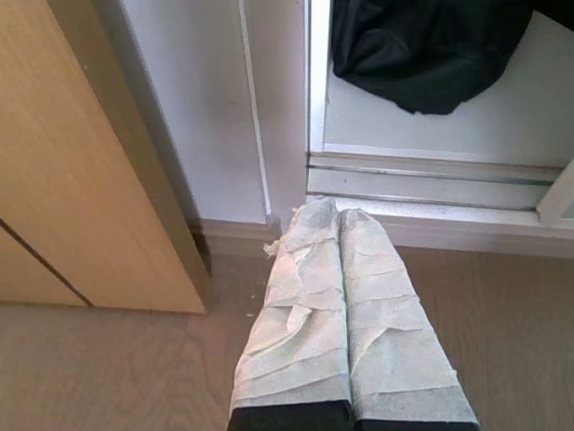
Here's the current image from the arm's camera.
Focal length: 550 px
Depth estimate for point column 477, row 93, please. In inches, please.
30.2in

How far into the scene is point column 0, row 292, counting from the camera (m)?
0.690m

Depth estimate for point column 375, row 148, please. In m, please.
0.783m

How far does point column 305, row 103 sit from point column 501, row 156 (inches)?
14.6in

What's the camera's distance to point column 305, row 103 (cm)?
53.0cm

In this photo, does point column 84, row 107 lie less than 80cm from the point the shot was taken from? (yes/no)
Yes

